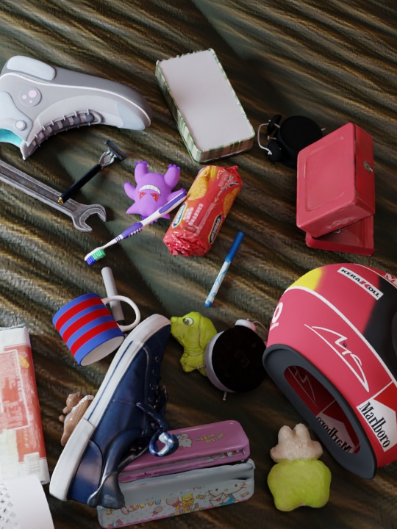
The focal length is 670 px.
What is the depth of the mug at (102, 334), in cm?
96.6
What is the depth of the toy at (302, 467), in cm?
94.7
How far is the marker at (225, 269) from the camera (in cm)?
107.2
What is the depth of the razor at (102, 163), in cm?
109.3
